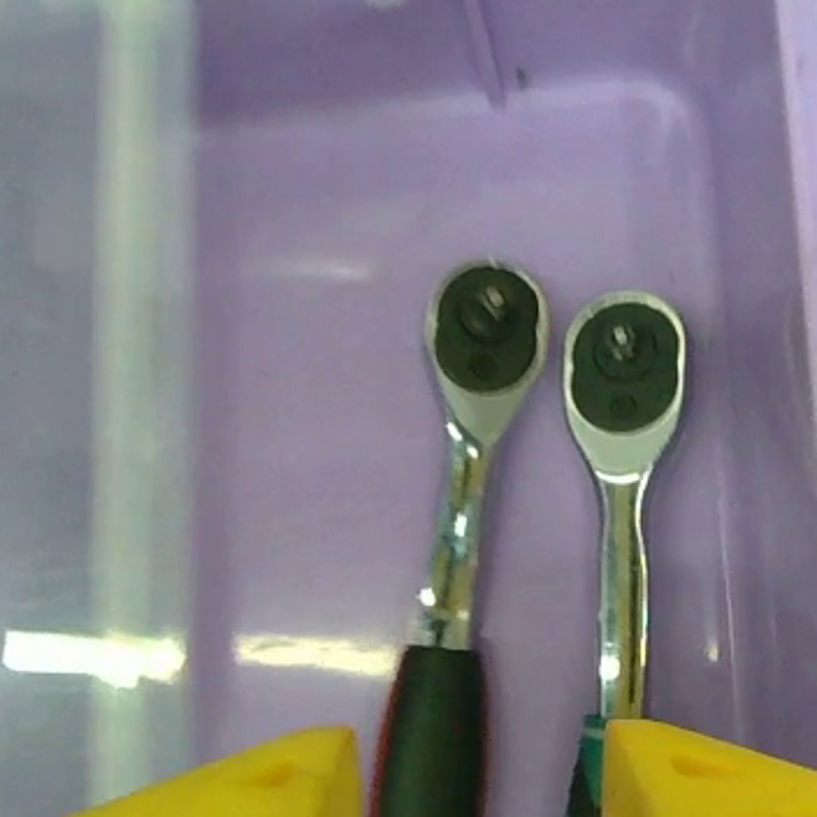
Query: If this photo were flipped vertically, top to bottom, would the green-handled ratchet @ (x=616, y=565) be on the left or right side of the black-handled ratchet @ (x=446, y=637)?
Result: Right
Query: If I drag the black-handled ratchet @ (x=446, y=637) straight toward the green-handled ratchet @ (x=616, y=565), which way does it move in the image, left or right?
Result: Right
